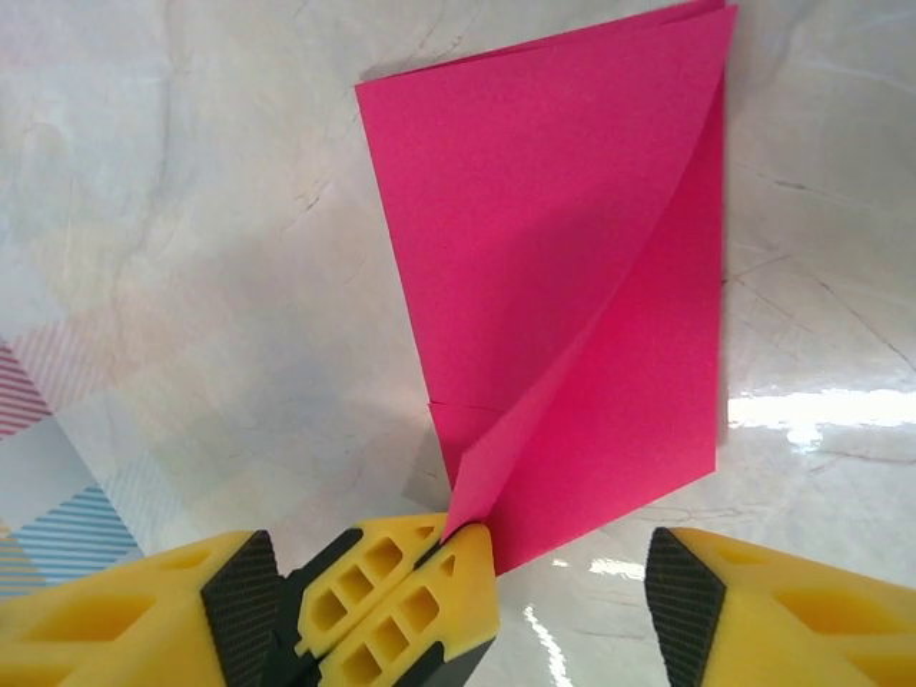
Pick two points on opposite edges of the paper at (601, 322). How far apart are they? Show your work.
Actual size ~ 12.1 cm
Opposite edges: (543, 41), (640, 504)
Size in the image = sqrt((640 - 543)**2 + (504 - 41)**2) = 473 px
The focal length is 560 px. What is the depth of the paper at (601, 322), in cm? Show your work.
Depth = focal length * actual size / size in the image = 560 * 12.1 / 473 = 14.3 cm
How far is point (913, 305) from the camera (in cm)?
10.2
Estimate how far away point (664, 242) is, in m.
0.122
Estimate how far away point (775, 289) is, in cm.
11.5
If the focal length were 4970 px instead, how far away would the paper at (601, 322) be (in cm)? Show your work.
Depth = focal length * actual size / size in the image = 4970 * 12.1 / 473 = 127.1 cm
